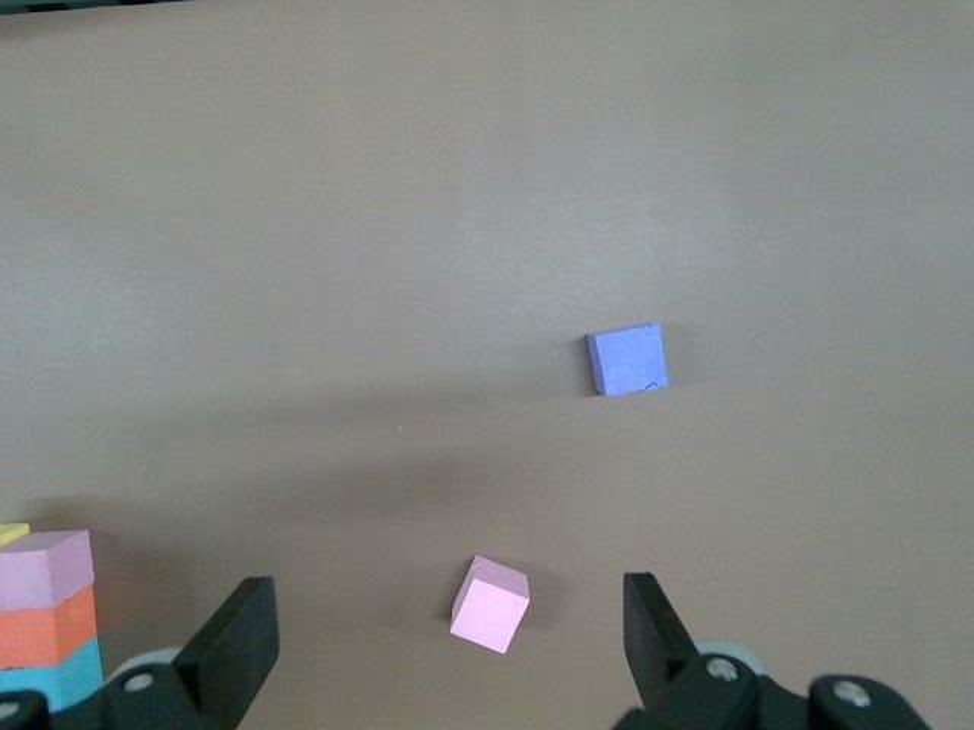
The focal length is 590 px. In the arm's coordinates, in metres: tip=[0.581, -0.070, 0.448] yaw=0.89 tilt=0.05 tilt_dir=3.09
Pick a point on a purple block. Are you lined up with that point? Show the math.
Purple block: at (627, 356)
Going straight down, the gripper lands at: (489, 392)
Gap right in the image ≈ 0.131 m
Gap up in the image ≈ 0.040 m
Image right, in the arm's axes = (cos(yaw), sin(yaw)) = (cos(0.89), sin(0.89)) = (0.629, 0.777)
Image up, in the arm's axes = (-sin(yaw), cos(yaw)) = (-0.777, 0.629)
Move = gap right · image right + gap up · image up = 0.131 · (0.629, 0.777) + 0.040 · (-0.777, 0.629) = (0.051, 0.127) m
New position = tip + move = (0.581, -0.070) + (0.051, 0.127) = (0.632, 0.057) m
Length of the move = √(0.051² + 0.127²) = 0.137 m
Lined up (within 0.02 m)? 0.137 ≥ 0.02, so no
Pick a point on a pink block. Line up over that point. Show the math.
Pink block: at (492, 601)
Going straight down, the gripper lands at: (489, 392)
Gap right in the image ≈ 0.002 m
Gap up in the image ≈ -0.196 m
Image right, in the arm's axes = (cos(yaw), sin(yaw)) = (cos(0.89), sin(0.89)) = (0.629, 0.777)
Image up, in the arm's axes = (-sin(yaw), cos(yaw)) = (-0.777, 0.629)
Move = gap right · image right + gap up · image up = 0.002 · (0.629, 0.777) + (-0.196) · (-0.777, 0.629) = (0.154, -0.122) m
New position = tip + move = (0.581, -0.070) + (0.154, -0.122) = (0.735, -0.192) m
Length of the move = √(0.154² + (-0.122)²) = 0.196 m
Lined up already (within 0.02 m)? 0.196 ≥ 0.02, so no
